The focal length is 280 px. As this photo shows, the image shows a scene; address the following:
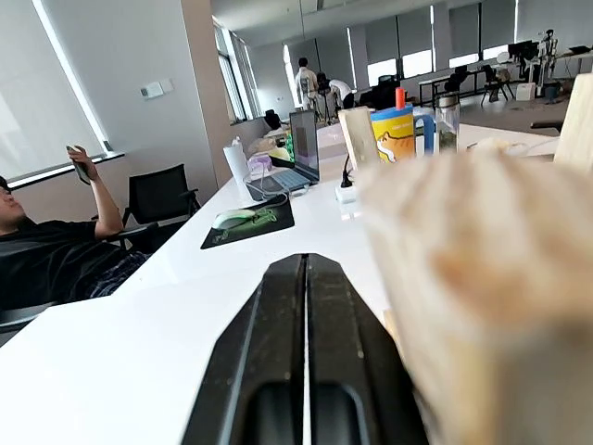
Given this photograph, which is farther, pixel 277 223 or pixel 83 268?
pixel 83 268

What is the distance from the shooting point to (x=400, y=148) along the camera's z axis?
1.796ft

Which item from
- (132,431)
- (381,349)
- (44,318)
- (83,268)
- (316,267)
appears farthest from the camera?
(83,268)

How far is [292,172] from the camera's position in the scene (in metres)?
1.172

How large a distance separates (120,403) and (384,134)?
0.579 m

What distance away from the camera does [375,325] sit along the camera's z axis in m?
0.062

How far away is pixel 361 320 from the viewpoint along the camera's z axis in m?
0.063

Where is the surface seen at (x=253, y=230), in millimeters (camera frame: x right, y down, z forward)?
(-126, -31, 712)

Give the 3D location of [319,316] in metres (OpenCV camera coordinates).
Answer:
(0.004, 0.017, 0.063)

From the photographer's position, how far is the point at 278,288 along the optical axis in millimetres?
72

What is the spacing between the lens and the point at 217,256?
2.049 ft

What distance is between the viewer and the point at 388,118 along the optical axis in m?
0.529

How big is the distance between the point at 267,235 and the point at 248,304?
0.602 metres

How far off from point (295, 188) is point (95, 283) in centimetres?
74.4

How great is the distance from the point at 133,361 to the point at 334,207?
53.3 cm

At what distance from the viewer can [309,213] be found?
732mm

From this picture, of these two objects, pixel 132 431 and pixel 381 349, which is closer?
pixel 381 349
